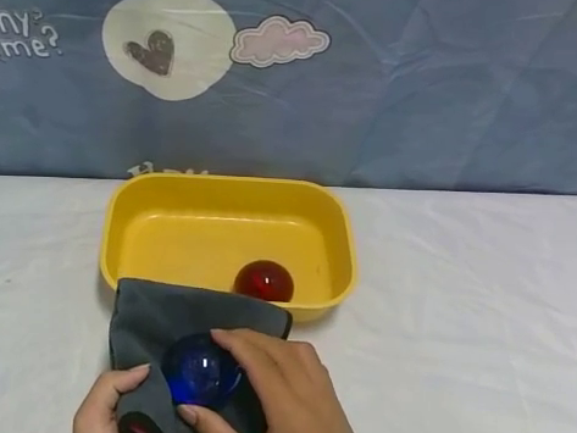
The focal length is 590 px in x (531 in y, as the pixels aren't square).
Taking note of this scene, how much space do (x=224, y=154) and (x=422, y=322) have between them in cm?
29.0

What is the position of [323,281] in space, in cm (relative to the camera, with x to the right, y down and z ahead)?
(3.5, 7.5, 64.2)

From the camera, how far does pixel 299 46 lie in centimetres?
55.7

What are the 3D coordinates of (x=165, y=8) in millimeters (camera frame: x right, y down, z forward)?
(-103, -195, 478)

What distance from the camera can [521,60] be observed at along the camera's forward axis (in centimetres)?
60.4

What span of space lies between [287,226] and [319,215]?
0.041m

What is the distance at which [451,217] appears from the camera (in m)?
0.737

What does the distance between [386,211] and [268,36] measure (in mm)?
292

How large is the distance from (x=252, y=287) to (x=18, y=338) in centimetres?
23.0

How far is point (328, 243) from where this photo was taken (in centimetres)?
66.4

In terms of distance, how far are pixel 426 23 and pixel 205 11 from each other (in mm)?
209

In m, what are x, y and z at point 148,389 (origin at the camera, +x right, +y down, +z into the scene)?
(-0.095, 0.130, 0.400)

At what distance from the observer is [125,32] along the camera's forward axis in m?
0.500

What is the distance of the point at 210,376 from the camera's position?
1.396 feet

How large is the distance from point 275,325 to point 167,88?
26.8 cm

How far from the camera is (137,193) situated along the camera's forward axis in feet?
1.944

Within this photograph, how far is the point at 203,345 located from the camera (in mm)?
433

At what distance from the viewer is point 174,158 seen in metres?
0.667

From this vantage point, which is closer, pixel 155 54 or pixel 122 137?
pixel 155 54
